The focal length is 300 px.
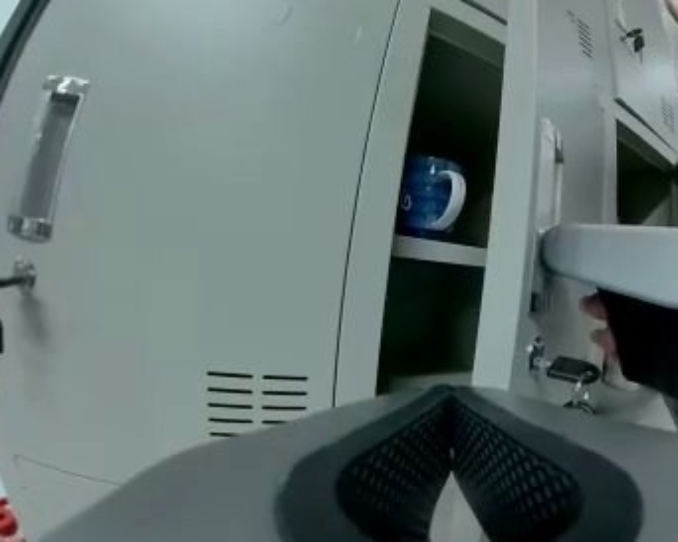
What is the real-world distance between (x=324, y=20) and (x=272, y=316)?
22.0cm

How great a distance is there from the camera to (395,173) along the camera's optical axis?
0.700 ft

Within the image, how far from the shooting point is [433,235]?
30.0 centimetres

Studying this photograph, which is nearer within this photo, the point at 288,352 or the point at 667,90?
the point at 288,352

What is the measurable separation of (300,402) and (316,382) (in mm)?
18

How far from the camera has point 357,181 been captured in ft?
0.688

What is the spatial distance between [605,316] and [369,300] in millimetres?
154

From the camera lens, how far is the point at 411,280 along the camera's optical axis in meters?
0.644

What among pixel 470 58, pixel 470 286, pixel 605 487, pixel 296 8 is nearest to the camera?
pixel 605 487

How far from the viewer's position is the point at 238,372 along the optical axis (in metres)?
0.206

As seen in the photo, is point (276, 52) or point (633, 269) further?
point (276, 52)

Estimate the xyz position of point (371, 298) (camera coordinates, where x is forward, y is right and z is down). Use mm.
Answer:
(217, 23, 20)

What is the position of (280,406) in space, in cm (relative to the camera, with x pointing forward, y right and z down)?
(21.1, -4.4, 9.2)

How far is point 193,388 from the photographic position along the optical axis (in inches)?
7.95

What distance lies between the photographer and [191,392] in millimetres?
202

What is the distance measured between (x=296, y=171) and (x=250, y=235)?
5.1cm

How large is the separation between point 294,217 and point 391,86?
0.410ft

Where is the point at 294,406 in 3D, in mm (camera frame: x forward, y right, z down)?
(213, -34, 94)

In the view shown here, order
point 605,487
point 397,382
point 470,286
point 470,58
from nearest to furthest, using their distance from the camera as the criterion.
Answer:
1. point 605,487
2. point 470,58
3. point 397,382
4. point 470,286

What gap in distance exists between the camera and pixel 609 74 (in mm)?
246

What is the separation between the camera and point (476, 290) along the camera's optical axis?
0.523 meters

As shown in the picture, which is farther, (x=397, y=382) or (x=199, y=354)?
(x=397, y=382)

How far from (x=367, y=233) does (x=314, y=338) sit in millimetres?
81
